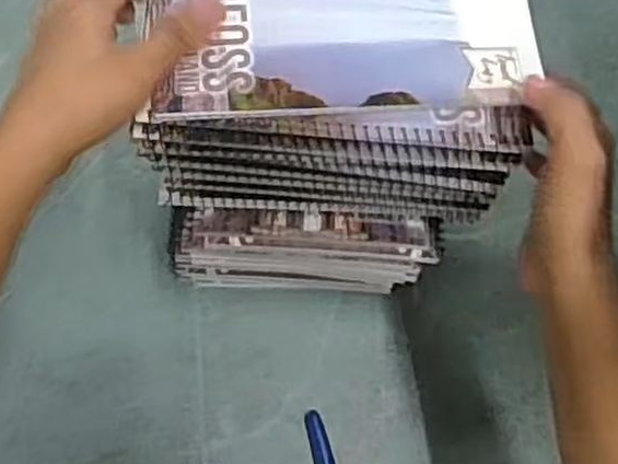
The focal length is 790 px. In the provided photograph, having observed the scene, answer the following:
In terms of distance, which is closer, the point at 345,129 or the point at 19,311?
the point at 345,129

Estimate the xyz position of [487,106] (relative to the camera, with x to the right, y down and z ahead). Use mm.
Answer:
(91, -64, 407)

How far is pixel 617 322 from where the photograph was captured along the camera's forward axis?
0.38 meters

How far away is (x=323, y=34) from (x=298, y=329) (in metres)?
0.26

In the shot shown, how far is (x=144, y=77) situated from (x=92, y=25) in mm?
37

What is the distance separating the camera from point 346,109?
0.39 metres

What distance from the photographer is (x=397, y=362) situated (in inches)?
23.72

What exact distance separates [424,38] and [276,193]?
130 millimetres

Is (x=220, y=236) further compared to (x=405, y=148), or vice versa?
(x=220, y=236)

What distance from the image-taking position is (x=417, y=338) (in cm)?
60.7

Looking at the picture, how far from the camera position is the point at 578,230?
1.229 ft

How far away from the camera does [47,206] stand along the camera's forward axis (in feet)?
2.02

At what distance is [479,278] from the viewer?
2.027ft

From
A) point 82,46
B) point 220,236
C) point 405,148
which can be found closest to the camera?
point 82,46

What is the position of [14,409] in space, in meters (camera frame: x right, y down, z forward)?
(-0.210, 0.127, 0.560)

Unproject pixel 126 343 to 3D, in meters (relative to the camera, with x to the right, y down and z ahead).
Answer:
(-0.135, 0.082, 0.582)

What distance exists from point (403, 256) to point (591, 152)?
163 millimetres

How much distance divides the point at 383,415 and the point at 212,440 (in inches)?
4.99

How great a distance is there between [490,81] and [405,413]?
28.1 centimetres

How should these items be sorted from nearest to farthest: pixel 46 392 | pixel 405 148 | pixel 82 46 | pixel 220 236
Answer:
pixel 82 46, pixel 405 148, pixel 220 236, pixel 46 392

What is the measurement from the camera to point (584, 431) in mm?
389

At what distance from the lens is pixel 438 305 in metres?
0.61

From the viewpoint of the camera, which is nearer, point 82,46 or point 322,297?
point 82,46
